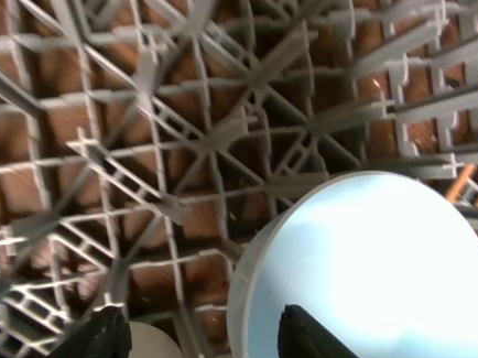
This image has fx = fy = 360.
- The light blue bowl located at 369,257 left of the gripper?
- No
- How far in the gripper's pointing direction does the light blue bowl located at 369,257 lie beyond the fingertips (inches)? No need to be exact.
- Approximately 3 inches.
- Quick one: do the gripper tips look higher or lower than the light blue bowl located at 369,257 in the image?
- Lower.
